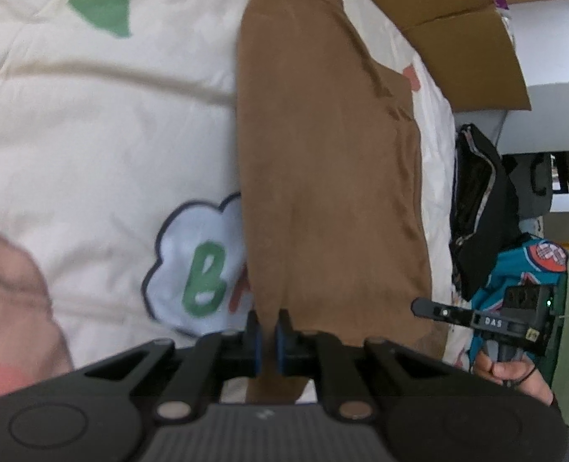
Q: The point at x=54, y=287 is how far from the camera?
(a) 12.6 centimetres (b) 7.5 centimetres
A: (a) 12.6 centimetres
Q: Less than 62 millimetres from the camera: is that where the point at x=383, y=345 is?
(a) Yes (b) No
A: (b) No
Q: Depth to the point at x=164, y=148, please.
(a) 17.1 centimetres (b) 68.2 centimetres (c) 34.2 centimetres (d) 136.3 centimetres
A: (a) 17.1 centimetres
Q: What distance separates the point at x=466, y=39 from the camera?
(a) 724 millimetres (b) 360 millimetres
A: (b) 360 millimetres
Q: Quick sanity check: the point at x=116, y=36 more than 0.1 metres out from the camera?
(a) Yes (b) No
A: (a) Yes
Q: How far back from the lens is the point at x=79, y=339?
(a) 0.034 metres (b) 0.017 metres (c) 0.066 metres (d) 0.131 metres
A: (d) 0.131 metres
